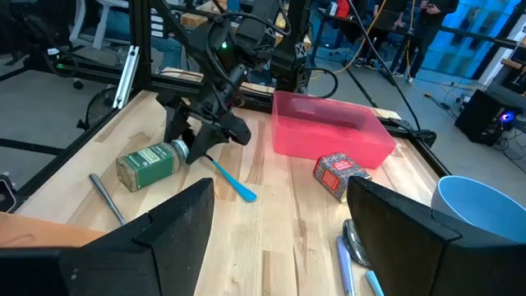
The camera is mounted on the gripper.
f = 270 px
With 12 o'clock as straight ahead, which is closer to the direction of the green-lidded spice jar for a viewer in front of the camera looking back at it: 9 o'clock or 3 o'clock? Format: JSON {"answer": "3 o'clock"}
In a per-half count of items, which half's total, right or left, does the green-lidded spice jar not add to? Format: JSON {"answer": "right"}
